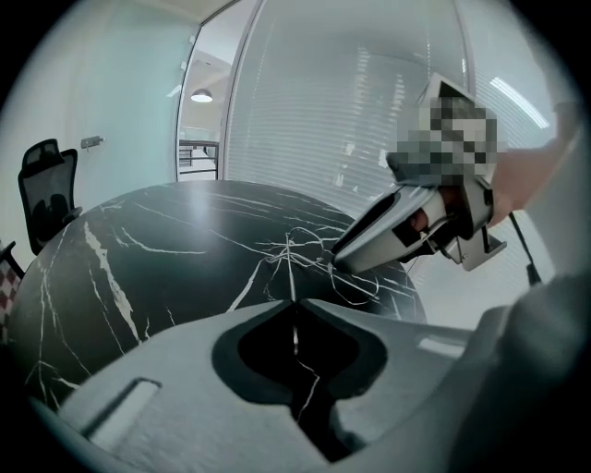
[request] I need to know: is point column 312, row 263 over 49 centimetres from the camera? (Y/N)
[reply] N
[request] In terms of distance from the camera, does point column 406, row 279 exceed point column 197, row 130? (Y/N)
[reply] N
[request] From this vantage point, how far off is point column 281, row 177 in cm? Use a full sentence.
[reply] Seen from the camera, point column 281, row 177 lies at a depth of 63.8 centimetres.
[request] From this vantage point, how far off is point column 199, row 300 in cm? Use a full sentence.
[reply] Looking through the camera, point column 199, row 300 is about 11.5 centimetres away.
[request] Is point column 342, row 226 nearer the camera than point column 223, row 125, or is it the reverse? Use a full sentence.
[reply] Weighing point column 342, row 226 against point column 223, row 125 for camera distance, the nearer is point column 342, row 226.
